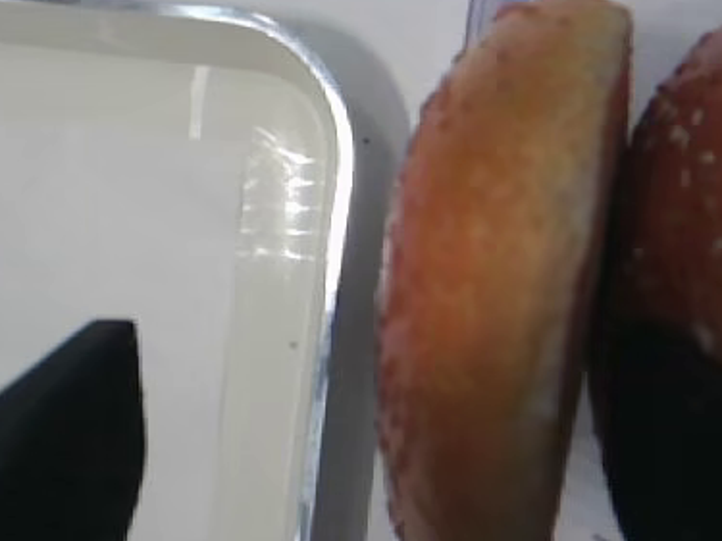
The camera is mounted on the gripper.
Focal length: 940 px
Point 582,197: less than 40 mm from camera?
no

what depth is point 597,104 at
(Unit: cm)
10.6 cm

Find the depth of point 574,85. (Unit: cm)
10.7 cm

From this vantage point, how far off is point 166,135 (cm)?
21.7 cm

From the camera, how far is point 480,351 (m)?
0.105 m

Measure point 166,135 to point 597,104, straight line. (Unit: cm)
13.3 cm

